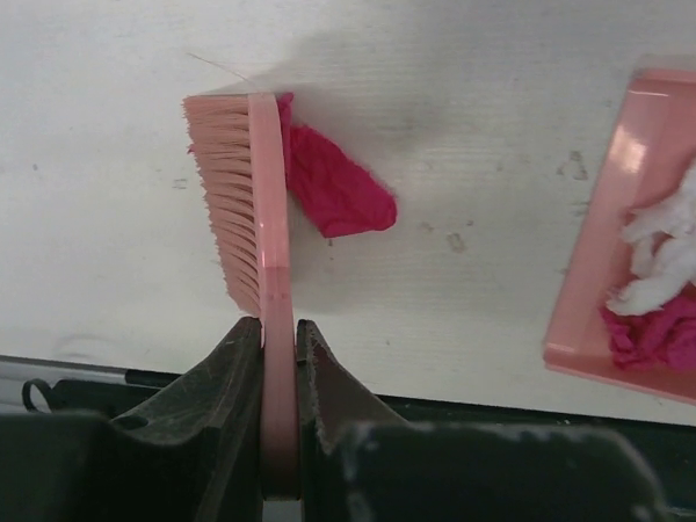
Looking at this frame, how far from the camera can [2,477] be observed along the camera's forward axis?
0.093 ft

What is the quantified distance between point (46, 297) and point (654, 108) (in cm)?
34.7

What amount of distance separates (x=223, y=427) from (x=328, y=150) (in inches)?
6.96

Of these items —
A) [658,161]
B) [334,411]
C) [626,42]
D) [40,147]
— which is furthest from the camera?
[40,147]

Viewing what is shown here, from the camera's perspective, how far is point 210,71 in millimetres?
224

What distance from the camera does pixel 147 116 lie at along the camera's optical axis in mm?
240

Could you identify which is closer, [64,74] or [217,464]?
[217,464]

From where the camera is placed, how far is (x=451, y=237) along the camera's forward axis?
251 millimetres

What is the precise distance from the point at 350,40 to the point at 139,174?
129mm

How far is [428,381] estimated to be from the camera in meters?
0.300

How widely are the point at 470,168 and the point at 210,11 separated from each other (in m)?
0.133

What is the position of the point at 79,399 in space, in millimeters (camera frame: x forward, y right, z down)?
(351, -199, 103)

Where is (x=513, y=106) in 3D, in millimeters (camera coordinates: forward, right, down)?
(216, 68, -64)

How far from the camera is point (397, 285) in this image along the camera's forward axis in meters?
0.269

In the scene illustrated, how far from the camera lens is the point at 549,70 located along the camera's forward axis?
8.17 inches

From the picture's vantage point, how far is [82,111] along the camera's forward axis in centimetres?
24.3

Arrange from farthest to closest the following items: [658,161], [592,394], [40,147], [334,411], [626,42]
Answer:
1. [592,394]
2. [40,147]
3. [658,161]
4. [626,42]
5. [334,411]

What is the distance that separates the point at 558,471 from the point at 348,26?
0.683ft

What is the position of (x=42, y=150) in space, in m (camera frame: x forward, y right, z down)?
(0.257, -0.166, -0.060)

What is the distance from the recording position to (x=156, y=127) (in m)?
0.242

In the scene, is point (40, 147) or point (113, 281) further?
point (113, 281)

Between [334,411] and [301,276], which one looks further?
[301,276]
